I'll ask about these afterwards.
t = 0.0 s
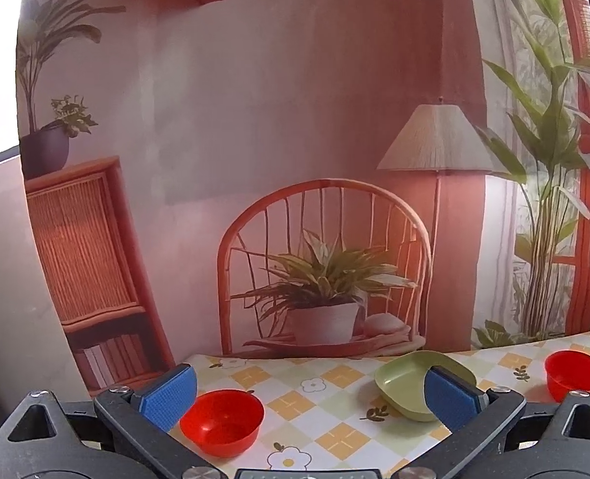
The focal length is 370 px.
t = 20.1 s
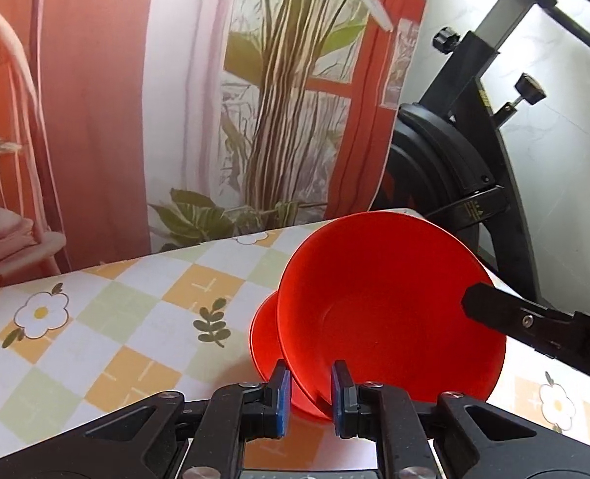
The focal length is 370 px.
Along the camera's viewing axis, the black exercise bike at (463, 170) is 23.2 in out.
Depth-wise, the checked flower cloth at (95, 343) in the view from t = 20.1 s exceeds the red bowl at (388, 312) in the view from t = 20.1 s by 2.0 in.
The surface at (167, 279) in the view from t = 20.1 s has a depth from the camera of 12.7 in.
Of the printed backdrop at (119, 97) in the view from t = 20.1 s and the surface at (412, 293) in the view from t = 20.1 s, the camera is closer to the surface at (412, 293) in the view from t = 20.1 s.
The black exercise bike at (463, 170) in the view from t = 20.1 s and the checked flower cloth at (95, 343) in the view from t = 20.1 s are 23.6 in apart.
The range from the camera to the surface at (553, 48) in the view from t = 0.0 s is 22.4 in.
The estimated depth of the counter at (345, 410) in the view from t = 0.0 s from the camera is 19.8 in.
